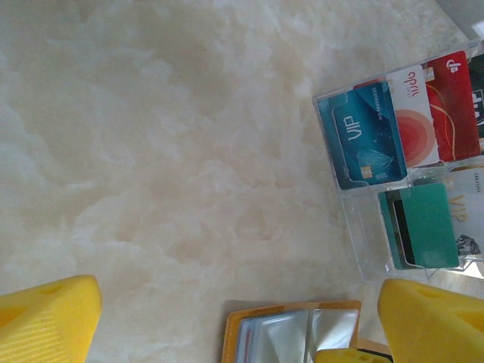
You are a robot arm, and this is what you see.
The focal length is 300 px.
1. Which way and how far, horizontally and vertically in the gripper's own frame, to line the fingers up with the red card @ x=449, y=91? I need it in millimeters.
right by 175 mm / up by 34 mm
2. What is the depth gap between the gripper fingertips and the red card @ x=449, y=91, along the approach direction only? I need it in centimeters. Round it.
19 cm
